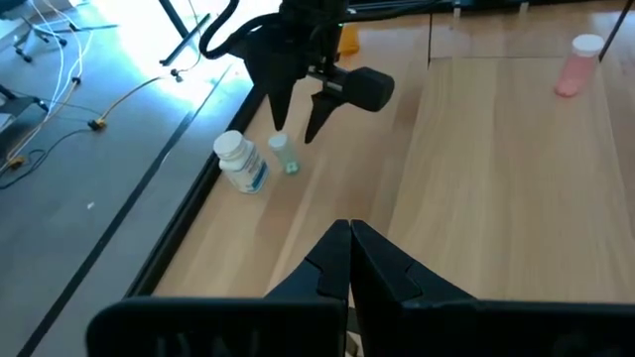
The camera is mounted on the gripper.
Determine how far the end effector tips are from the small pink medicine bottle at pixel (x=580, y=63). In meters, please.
0.369 m
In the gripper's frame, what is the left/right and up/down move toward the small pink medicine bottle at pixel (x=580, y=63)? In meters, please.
right 0.260 m, up 0.058 m
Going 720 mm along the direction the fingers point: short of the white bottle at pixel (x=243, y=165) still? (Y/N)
N
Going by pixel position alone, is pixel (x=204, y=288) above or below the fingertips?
below
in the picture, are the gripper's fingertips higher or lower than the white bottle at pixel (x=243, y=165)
lower
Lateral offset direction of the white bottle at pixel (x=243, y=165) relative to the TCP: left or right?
left
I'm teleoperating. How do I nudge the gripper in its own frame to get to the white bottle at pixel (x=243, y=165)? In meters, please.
left 0.109 m, down 0.065 m, forward 0.296 m
